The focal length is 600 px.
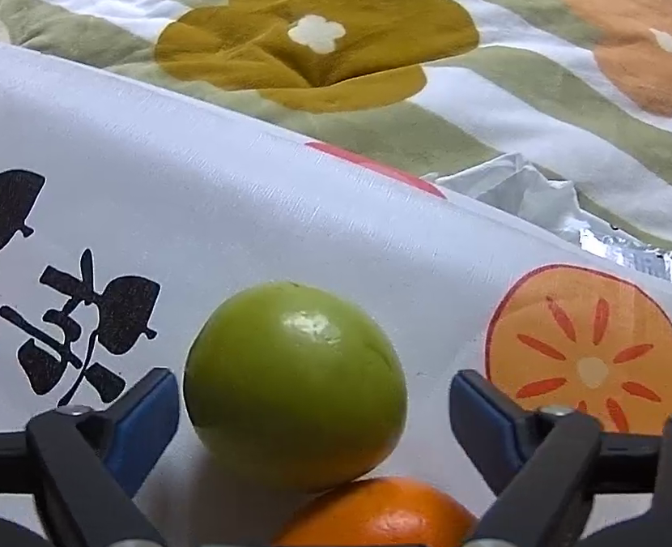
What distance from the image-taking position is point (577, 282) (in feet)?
0.70

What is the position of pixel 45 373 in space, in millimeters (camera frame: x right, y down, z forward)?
(-91, 33, 174)

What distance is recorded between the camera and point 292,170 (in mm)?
224

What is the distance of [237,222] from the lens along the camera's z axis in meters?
0.21

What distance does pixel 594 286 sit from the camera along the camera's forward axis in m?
0.21

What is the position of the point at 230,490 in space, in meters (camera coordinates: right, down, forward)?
(-0.030, 0.063, 0.165)

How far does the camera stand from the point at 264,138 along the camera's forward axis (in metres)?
0.23

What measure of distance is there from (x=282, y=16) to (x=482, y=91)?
0.690ft

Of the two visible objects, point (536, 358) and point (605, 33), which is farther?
point (605, 33)

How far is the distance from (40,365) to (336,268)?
103 millimetres

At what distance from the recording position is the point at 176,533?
157 millimetres

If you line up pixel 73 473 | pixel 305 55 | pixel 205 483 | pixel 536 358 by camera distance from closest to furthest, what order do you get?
pixel 73 473, pixel 205 483, pixel 536 358, pixel 305 55

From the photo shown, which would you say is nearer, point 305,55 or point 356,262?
point 356,262

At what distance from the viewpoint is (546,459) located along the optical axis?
8.1 centimetres

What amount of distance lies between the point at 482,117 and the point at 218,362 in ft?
1.34

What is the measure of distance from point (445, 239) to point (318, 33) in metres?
0.39

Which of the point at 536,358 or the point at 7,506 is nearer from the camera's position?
the point at 7,506

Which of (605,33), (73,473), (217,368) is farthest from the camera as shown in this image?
(605,33)

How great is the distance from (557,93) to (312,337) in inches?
18.80

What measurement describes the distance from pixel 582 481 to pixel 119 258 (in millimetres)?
165

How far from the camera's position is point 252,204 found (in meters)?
0.21

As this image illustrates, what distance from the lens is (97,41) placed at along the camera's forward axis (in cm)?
52.1

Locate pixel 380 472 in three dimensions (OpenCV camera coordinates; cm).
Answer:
(1.4, 5.9, 17.2)
